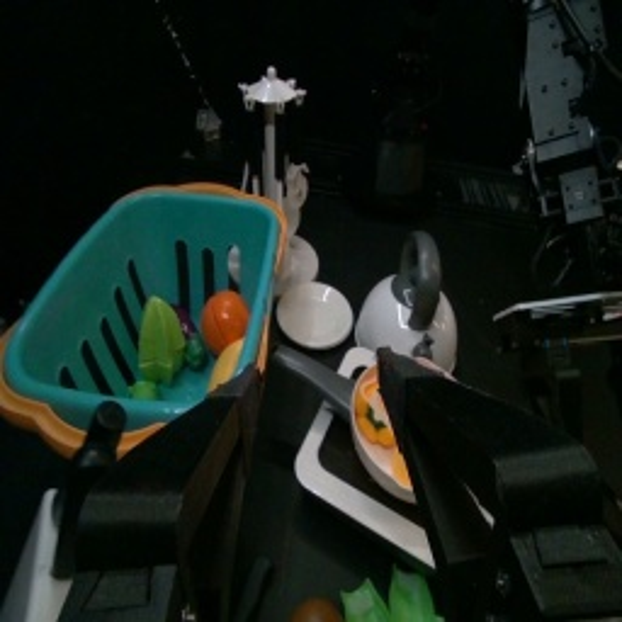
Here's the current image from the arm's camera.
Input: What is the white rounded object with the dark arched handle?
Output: A toy kettle
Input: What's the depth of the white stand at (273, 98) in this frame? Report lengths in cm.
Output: roughly 38.0 centimeters
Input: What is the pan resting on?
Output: The pan is resting on a white-framed tray or stand.
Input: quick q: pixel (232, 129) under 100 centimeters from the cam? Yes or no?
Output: yes
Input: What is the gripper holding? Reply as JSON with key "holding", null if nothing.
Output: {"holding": null}
